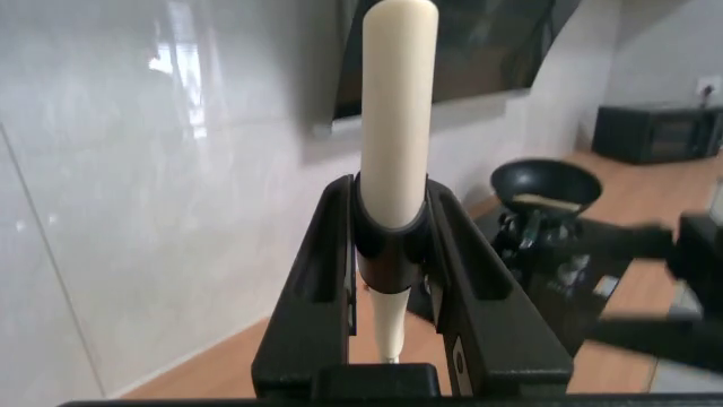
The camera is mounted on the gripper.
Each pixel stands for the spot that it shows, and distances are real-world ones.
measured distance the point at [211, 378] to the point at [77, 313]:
20.6 centimetres
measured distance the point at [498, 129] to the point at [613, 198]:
43.0 centimetres
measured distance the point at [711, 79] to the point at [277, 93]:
162.7 centimetres
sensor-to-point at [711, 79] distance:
132.7 centimetres
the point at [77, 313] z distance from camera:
46.1 centimetres
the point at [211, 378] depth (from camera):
55.8 centimetres
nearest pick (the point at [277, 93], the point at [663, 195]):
The point at [277, 93]
